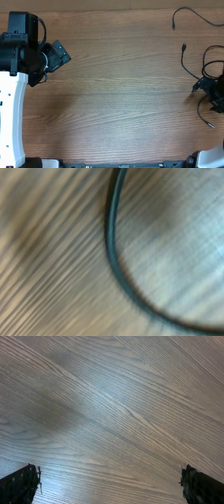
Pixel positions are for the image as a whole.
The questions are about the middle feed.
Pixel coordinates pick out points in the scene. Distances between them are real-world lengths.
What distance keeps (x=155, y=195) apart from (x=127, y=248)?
0.028m

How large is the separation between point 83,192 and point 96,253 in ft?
0.100

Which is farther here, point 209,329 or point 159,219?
point 209,329

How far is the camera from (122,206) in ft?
0.406

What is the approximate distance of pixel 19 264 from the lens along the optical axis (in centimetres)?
14.2

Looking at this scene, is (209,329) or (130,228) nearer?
(130,228)

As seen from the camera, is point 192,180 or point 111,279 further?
point 111,279

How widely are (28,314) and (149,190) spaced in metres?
0.095

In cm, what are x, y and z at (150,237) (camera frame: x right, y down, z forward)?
(1.7, -0.7, 13.1)

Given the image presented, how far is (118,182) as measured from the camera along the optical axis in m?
0.118

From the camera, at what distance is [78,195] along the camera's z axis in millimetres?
122

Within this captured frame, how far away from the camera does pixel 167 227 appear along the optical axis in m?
0.128

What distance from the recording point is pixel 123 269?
5.53 inches

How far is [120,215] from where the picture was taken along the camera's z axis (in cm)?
12.6

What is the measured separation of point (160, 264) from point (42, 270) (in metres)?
0.059

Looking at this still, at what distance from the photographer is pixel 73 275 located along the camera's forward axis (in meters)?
0.144

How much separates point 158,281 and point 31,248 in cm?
6.4

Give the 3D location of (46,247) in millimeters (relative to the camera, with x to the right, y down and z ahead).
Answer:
(-31, -2, 136)

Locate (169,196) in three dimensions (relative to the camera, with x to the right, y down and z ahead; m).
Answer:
(0.024, -0.023, 0.121)

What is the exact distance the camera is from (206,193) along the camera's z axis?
11.9 centimetres
